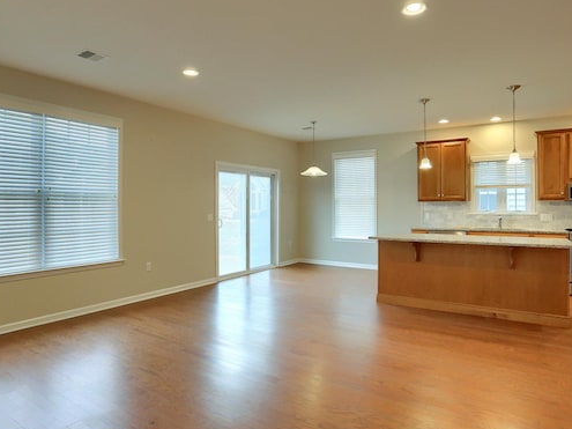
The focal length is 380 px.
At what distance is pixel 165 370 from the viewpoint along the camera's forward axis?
3034 millimetres

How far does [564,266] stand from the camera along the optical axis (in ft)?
13.5

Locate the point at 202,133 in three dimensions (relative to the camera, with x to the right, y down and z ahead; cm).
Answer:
(-134, -130, 615)

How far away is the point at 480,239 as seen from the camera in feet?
14.9

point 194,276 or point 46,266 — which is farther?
point 194,276

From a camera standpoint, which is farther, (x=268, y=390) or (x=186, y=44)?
(x=186, y=44)

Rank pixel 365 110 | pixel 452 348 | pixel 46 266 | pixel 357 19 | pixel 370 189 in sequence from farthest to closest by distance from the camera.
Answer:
pixel 370 189 → pixel 365 110 → pixel 46 266 → pixel 452 348 → pixel 357 19

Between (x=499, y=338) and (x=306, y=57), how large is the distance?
3278 millimetres

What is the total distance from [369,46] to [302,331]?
2795 millimetres

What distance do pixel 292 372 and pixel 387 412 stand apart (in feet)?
2.65

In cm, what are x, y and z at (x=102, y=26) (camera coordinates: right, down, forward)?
(-144, -148, 298)

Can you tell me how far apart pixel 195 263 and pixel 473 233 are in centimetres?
446

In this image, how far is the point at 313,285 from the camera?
6.18 m

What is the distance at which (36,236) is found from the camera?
13.7 feet

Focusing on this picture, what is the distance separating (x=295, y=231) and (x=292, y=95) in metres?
4.09

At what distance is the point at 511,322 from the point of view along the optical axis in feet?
14.1

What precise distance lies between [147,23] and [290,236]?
230 inches

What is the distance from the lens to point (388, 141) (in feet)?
24.2

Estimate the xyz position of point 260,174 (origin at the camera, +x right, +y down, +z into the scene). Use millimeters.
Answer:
(-494, -788, 7433)

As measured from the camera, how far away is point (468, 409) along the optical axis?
2.45 metres

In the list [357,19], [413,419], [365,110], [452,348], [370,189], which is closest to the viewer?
[413,419]

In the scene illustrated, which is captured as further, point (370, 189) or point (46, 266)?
point (370, 189)

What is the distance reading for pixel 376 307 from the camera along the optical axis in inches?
193
